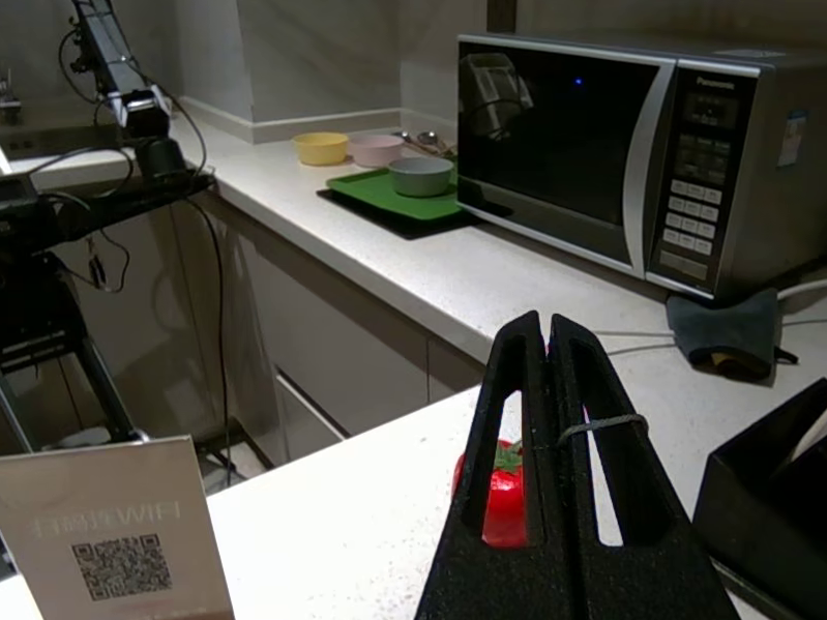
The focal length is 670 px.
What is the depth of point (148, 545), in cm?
36.6
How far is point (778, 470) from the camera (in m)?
0.462
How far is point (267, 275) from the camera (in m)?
1.305
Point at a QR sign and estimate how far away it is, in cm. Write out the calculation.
Pixel: (116, 550)
Opposite edges: (28, 588), (216, 542)
Size in pixels = sqrt((216 - 28)^2 + (588 - 542)^2) = 194 px
Actual size: about 10.1 cm
Depth = focal length * actual size / size in pixels = 670 * 10.1 / 194 = 34.9 cm
